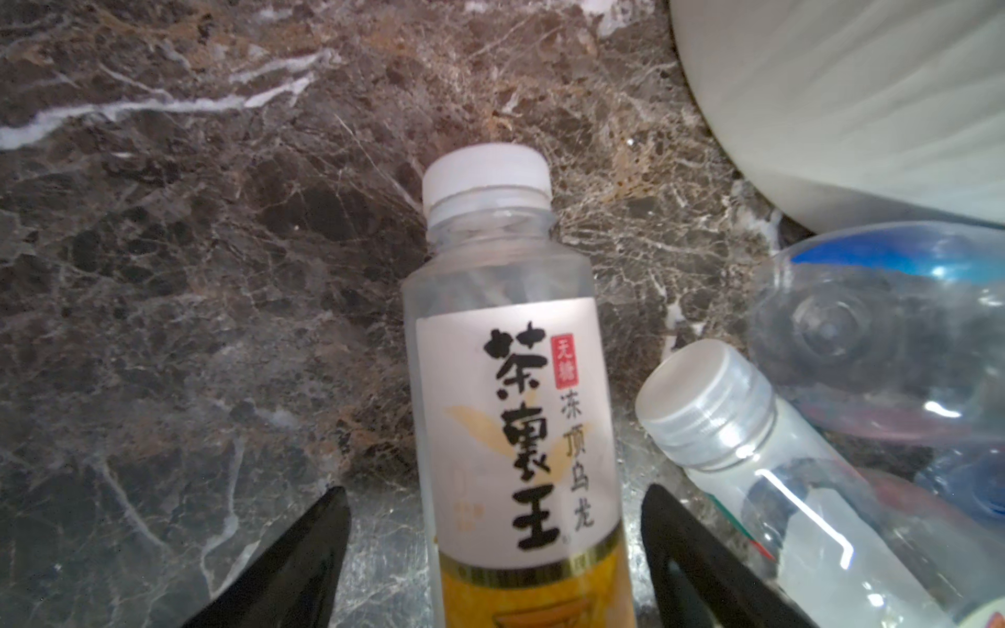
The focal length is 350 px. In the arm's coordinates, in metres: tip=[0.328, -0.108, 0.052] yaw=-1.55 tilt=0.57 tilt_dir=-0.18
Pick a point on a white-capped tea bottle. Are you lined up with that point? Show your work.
White-capped tea bottle: pixel (511, 380)
Spot straight below the gripper: (489, 506)
Offset right in the picture ≈ 0.003 m
Offset up in the picture ≈ 0.033 m
Picture right, in the arm's axes = (cos(yaw), sin(yaw)) = (cos(-1.55), sin(-1.55)) = (0.021, -1.000)
Picture up, in the arm's axes = (-sin(yaw), cos(yaw)) = (1.000, 0.021)
Move = offset right · picture right + offset up · picture up = 0.003 · (0.021, -1.000) + 0.033 · (1.000, 0.021) = (0.033, -0.002) m
Target = tip + move = (0.328, -0.108) + (0.033, -0.002) = (0.361, -0.110) m
Distance to move = √(0.033² + (-0.002)²) = 0.033 m
Lined up (within 0.02 m)? 0.033 ≥ 0.02, so no
